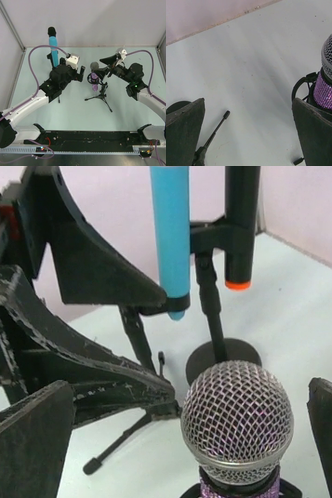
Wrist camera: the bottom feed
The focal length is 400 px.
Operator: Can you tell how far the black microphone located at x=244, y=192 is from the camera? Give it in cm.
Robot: I'd estimate 40.4 centimetres.
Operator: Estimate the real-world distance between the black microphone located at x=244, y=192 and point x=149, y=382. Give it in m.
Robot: Roughly 0.262 metres in a straight line.
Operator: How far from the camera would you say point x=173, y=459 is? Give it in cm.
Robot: About 48.7 centimetres.
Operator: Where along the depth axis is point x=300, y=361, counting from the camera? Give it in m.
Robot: Estimated at 0.557 metres.
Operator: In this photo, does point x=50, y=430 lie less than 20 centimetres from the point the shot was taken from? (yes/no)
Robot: Yes
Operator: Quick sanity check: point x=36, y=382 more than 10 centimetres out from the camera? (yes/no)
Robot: Yes
